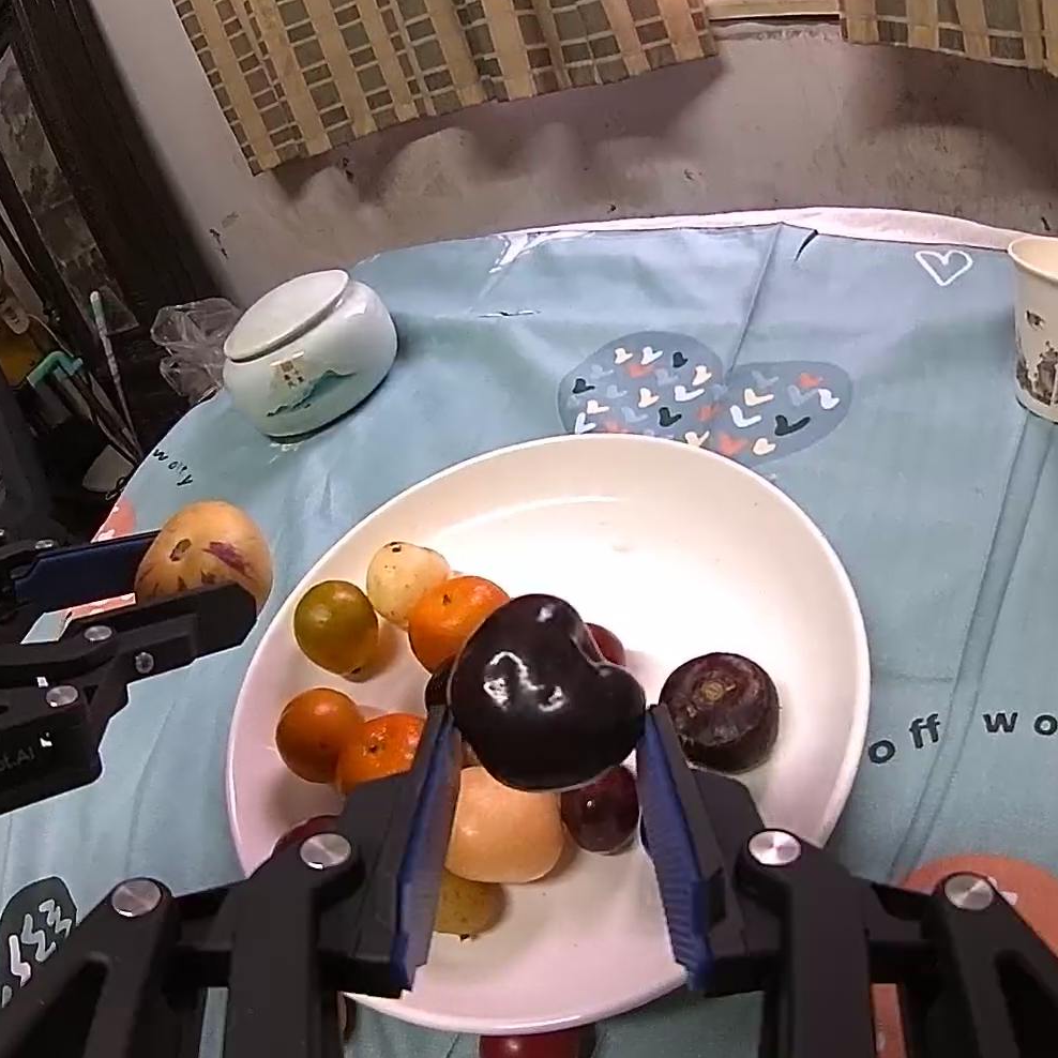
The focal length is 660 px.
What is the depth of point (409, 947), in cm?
7.0
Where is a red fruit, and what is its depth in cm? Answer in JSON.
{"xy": [535, 1057], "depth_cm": 15.3}
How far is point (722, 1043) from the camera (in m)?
0.16
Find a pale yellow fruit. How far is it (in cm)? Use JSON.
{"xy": [404, 580], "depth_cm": 27.6}
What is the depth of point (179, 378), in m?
1.12
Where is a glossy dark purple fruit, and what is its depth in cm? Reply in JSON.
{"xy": [543, 707], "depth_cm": 10.9}
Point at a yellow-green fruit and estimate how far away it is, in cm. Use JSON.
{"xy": [337, 623], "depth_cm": 27.4}
